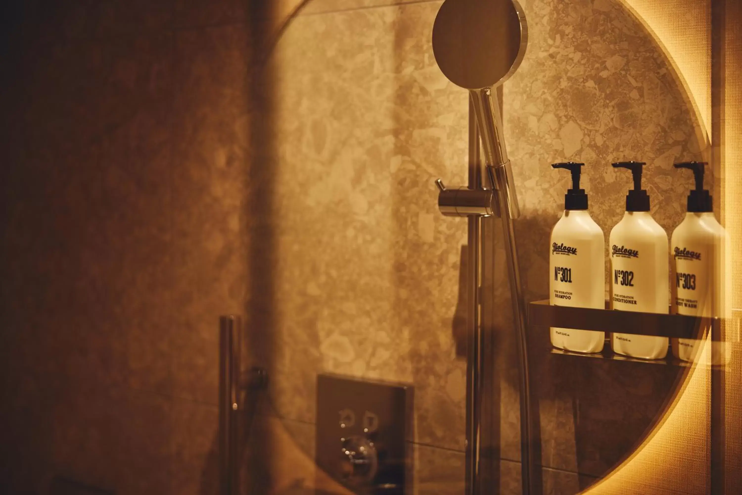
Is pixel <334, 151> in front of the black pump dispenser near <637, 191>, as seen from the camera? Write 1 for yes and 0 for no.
0
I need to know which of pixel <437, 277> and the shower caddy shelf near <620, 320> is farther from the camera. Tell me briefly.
Pixel <437, 277>, by depth.
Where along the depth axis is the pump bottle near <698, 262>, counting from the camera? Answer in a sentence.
The pump bottle near <698, 262> sits about 38.0 inches away.
